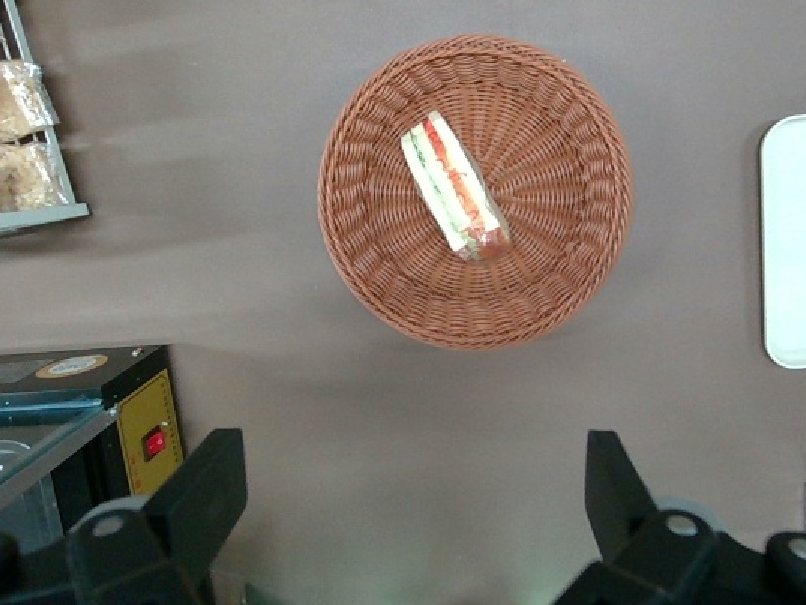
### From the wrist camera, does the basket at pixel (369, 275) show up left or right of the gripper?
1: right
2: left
2

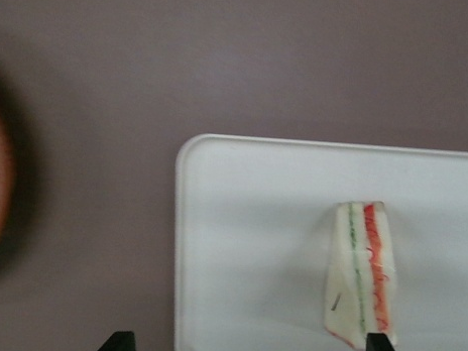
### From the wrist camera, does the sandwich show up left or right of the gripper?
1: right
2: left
1

